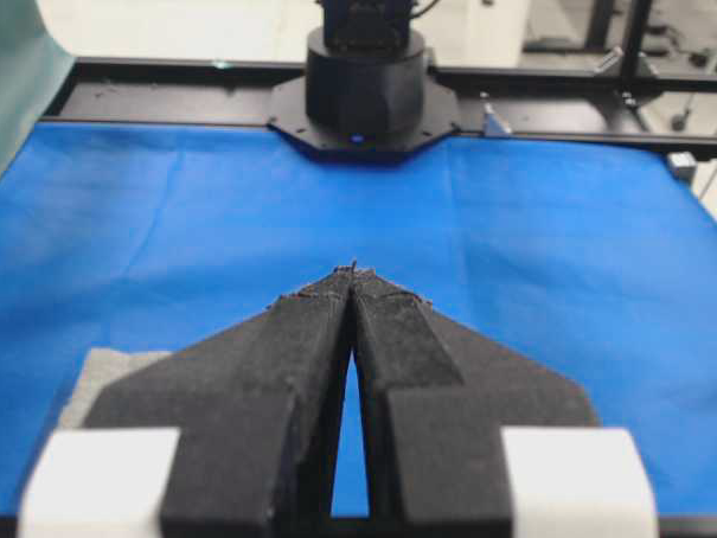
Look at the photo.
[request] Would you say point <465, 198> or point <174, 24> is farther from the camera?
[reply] point <174, 24>
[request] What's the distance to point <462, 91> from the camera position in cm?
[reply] 92.5
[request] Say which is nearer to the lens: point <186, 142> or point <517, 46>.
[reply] point <186, 142>
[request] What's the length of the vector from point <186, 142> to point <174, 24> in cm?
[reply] 222.8
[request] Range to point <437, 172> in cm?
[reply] 74.7
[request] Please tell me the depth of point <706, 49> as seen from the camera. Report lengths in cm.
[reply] 282.5
